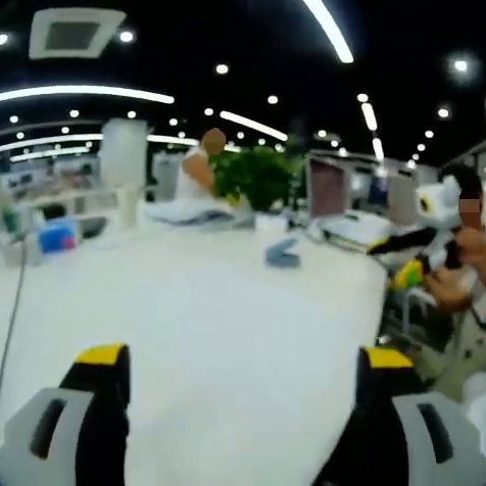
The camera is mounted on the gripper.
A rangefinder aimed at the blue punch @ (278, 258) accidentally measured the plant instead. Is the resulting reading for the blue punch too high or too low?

too high

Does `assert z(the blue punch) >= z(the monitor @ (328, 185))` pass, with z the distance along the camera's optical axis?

no

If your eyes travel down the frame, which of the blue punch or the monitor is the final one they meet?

the blue punch

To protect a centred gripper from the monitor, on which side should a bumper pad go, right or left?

right

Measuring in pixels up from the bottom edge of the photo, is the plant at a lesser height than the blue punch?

no

